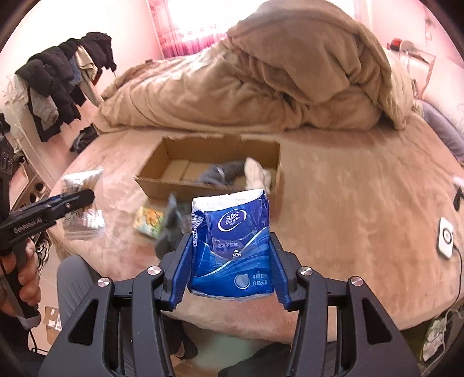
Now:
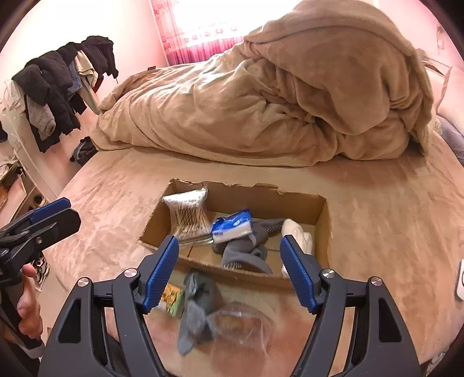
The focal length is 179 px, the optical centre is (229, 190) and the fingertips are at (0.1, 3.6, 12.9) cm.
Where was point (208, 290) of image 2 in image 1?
[184, 208]
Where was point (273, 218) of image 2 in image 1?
[238, 160]
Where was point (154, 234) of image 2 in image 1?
[148, 173]
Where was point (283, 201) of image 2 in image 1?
[247, 148]
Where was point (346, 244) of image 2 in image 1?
[304, 183]
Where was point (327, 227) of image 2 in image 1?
[278, 160]
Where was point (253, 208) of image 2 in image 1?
[224, 156]
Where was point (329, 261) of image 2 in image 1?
[280, 187]
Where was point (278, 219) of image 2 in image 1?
[242, 160]
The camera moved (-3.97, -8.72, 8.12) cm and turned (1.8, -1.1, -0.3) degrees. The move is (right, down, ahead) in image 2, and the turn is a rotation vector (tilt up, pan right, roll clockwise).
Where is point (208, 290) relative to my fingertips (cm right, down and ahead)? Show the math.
Match in image 1: (184, 208)
Lens distortion: too large to triangulate
Depth by eye: about 19.7 cm
Right of the camera: about -2.5 cm
Down from the camera: about 12.5 cm
From the fingertips = (right, down, depth) - fingertips = (-2.5, 12.5, 19.7) - (0.1, 3.6, 12.9) = (-2.6, 8.9, 6.8) cm
Would closing now pinch that exact spot? no
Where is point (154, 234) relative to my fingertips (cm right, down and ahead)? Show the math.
Match in image 1: (148, 173)
Lens distortion: too large to triangulate
Depth by eye: about 25.6 cm
Right of the camera: about -11.6 cm
Down from the camera: about 6.9 cm
From the fingertips = (right, down, depth) - fingertips = (-11.6, 6.9, 25.6) - (0.1, 3.6, 12.9) = (-11.7, 3.3, 12.7) cm
Would closing now pinch that exact spot? no
